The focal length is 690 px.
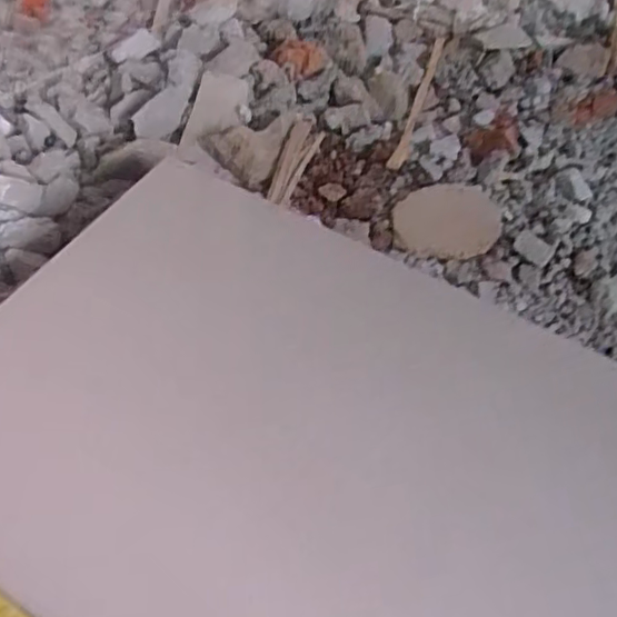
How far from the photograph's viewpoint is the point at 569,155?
716mm

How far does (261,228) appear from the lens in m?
0.57

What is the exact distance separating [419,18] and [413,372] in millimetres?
545

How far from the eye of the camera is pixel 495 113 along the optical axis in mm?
762

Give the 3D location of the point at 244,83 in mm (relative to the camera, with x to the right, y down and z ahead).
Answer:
(-73, -255, 785)

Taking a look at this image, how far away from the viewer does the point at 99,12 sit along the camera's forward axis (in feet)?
2.91

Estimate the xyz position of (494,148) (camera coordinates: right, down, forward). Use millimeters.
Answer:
(190, -164, 707)

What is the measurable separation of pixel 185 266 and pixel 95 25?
1.541ft

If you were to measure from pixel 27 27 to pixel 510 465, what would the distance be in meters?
0.77

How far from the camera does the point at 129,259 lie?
0.55 m

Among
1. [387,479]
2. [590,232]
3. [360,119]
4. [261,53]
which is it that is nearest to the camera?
[387,479]

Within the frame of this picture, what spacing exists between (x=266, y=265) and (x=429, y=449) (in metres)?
0.19

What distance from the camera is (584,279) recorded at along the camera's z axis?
0.62 meters

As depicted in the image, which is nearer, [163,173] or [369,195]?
[163,173]

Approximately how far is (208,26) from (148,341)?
48.8 cm

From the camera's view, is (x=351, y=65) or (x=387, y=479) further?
(x=351, y=65)

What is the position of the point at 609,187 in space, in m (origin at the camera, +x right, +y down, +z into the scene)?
(0.299, -0.120, 0.686)

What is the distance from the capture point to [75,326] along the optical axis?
532 mm

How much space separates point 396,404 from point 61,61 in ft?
1.94

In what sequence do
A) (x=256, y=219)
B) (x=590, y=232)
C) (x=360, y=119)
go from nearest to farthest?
(x=256, y=219) < (x=590, y=232) < (x=360, y=119)

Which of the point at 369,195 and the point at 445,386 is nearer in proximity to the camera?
the point at 445,386

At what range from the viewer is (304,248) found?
563 millimetres

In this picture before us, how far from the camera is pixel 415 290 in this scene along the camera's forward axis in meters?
0.54
